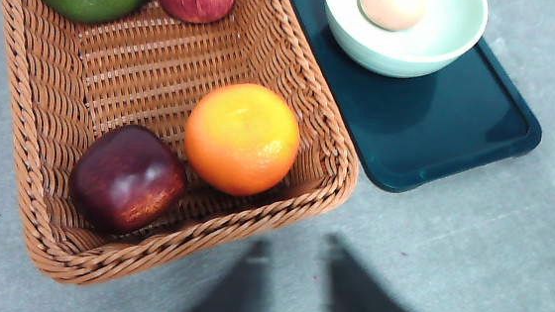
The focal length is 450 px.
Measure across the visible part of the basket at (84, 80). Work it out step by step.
True size ≈ 19.6 cm
Opposite edges: (13, 115), (298, 25)
Size in pixels = √((298 - 13)² + (115 - 25)²) = 299 px
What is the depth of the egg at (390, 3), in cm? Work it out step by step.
True size ≈ 6.3 cm
Opposite edges: (359, 3), (425, 3)
Size in pixels = 425 - 359 = 66 px
Depth = focal length × true size / size in pixels = 450 × 6.3 / 66 = 43.0 cm
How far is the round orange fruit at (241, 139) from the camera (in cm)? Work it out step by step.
True size ≈ 7.3 cm
Opposite edges: (184, 139), (298, 139)
Size in pixels = 298 - 184 = 114 px
Depth = focal length × true size / size in pixels = 450 × 7.3 / 114 = 28.8 cm
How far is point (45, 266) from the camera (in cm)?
23.6
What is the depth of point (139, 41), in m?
0.374
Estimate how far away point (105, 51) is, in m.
0.364
